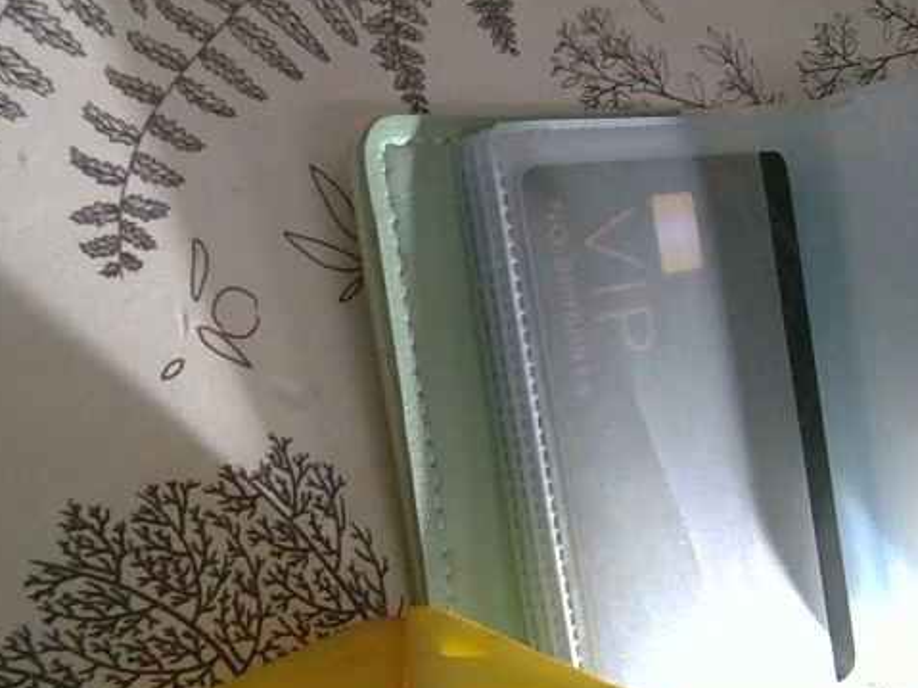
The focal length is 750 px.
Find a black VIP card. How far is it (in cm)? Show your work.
Position in the image: (664, 303)
Opposite edges: (645, 162), (703, 584)
Size in the image = sqrt((703 - 645)**2 + (584 - 162)**2) = 426 px
True size ~ 5.9 cm
Distance from the camera = focal length * true size / size in the image = 750 * 5.9 / 426 = 10.4 cm
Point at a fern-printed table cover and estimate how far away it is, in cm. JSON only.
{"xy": [81, 460], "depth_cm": 8.0}
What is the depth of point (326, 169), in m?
0.094
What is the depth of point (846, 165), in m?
0.116
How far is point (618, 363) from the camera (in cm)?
9.7
